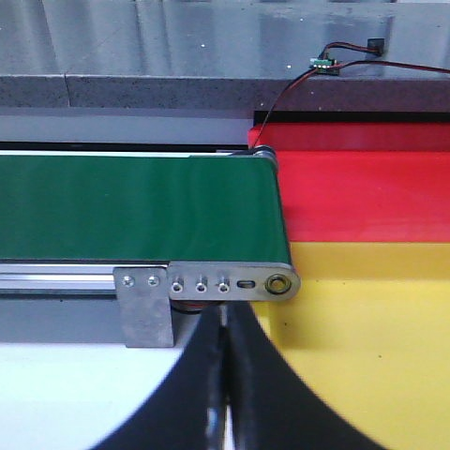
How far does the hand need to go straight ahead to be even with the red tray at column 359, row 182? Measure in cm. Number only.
39.7
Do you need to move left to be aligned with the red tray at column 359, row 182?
no
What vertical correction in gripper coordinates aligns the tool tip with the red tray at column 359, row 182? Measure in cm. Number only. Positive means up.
-7.6
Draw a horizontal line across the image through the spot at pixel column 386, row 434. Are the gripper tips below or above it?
above
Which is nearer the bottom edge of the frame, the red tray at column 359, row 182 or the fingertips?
the fingertips
